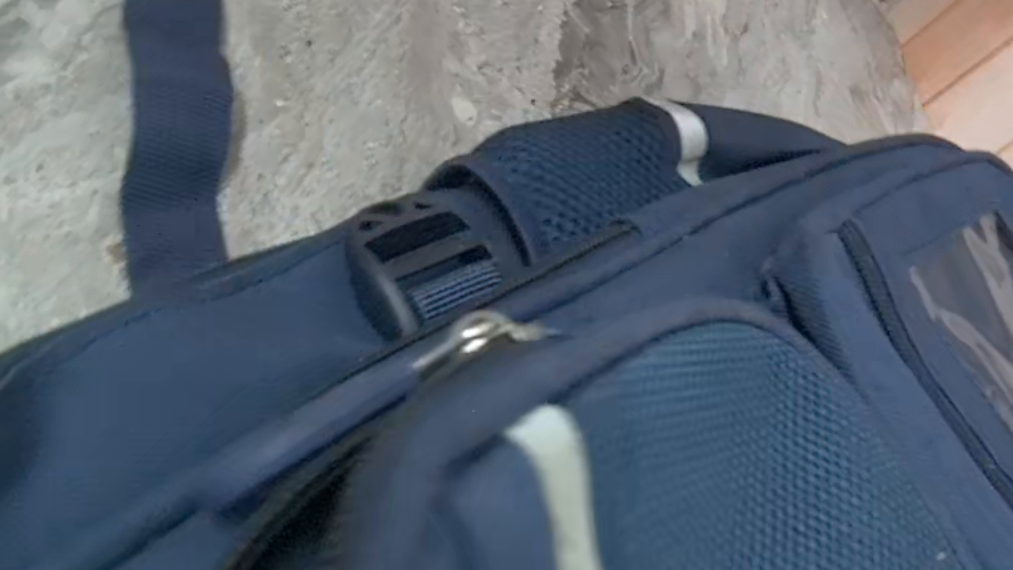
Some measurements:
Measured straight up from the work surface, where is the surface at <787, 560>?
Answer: 11.7 cm.
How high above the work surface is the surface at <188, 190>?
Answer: 0.0 cm.
